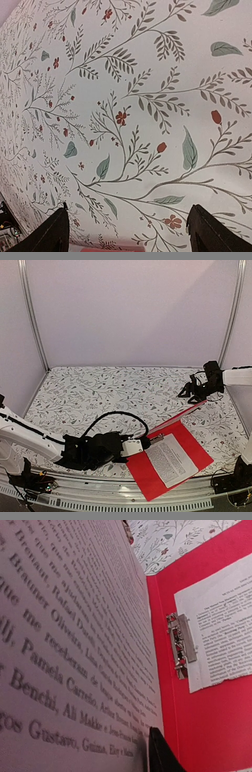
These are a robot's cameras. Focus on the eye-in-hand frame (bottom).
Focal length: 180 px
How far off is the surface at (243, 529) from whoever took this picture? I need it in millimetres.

Approximately 191 millimetres.

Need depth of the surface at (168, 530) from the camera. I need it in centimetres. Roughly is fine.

Approximately 33 centimetres.

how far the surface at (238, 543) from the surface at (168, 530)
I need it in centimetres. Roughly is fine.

Approximately 19 centimetres.

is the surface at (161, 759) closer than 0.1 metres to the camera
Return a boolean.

True

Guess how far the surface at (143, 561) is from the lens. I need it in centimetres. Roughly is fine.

Approximately 36 centimetres.

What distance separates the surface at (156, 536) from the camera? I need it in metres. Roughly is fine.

Approximately 0.36 metres.

